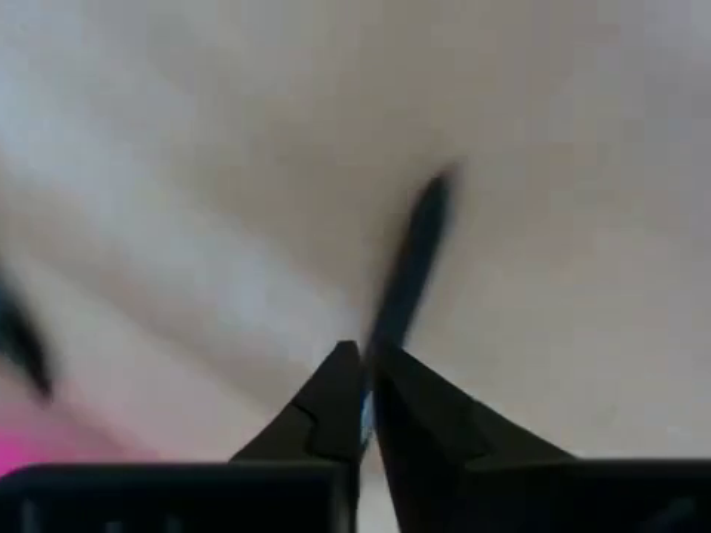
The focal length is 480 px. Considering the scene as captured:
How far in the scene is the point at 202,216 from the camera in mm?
122

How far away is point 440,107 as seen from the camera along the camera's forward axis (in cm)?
11.3

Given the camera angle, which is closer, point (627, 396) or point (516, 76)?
point (516, 76)

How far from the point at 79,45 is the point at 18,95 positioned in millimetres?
21

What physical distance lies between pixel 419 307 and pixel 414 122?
4.9 centimetres

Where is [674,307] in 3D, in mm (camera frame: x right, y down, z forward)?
(84, 11, 132)

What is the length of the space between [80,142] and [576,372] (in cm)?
14.7

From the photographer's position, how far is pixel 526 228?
124mm

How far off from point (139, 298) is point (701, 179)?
0.146 m

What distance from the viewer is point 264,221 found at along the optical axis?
0.123 metres

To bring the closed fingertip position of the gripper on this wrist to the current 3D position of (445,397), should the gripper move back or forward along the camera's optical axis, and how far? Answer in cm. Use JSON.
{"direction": "back", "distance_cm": 3.3}

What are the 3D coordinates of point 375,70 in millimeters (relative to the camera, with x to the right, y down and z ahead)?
(4, -44, 110)

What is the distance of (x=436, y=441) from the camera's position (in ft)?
0.214

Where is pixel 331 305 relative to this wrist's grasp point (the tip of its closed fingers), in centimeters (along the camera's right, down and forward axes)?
(-0.8, -0.9, 2.2)

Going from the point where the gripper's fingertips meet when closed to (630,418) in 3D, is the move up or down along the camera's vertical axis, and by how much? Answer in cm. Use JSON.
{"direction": "down", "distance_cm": 2.4}

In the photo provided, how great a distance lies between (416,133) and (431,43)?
0.020 metres

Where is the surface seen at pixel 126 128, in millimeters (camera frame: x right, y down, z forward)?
(-57, -34, 114)

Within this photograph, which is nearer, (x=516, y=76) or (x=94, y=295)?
(x=516, y=76)

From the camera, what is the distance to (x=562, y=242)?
0.414 ft

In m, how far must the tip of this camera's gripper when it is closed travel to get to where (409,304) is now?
0.027

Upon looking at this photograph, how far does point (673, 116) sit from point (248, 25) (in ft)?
0.323

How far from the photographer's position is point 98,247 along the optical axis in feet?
0.412

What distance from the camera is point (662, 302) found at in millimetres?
132

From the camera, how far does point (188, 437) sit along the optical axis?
149mm
